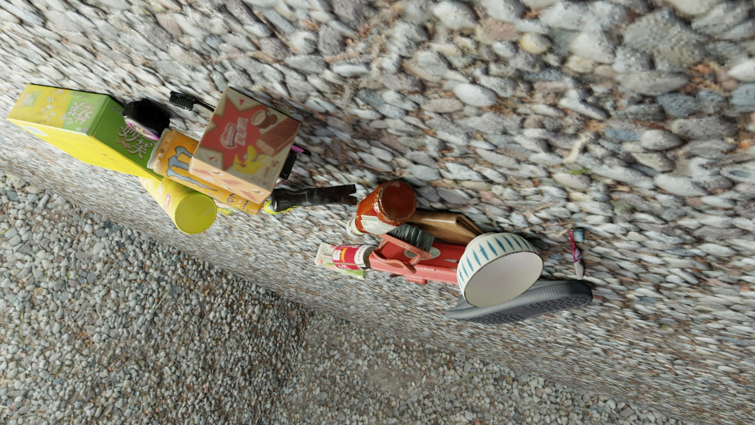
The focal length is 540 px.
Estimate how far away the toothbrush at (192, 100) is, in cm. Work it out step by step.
Edge pixels: (169, 97), (307, 150)
True size across the line of sight ≈ 18.8 cm
Apparent size = √((307 − 169)² + (150 − 97)²) = 148 px
Depth = focal length × true size ÷ apparent size = 540 × 18.8 ÷ 148 = 68.6 cm
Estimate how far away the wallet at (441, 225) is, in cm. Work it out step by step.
Edge pixels: (408, 221), (483, 232)
True size across the line of sight ≈ 11.0 cm
Apparent size = √((483 − 408)² + (232 − 221)²) = 76 px
Depth = focal length × true size ÷ apparent size = 540 × 11.0 ÷ 76 = 78.2 cm
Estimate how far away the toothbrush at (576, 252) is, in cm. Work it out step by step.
Edge pixels: (575, 229), (580, 280)
True size across the line of sight ≈ 6.7 cm
Apparent size = √((580 − 575)² + (280 − 229)²) = 51 px
Depth = focal length × true size ÷ apparent size = 540 × 6.7 ÷ 51 = 70.9 cm
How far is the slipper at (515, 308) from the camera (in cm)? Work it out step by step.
Edge pixels: (447, 317), (590, 287)
True size across the line of sight ≈ 25.0 cm
Apparent size = √((590 − 447)² + (317 − 287)²) = 146 px
Depth = focal length × true size ÷ apparent size = 540 × 25.0 ÷ 146 = 92.5 cm
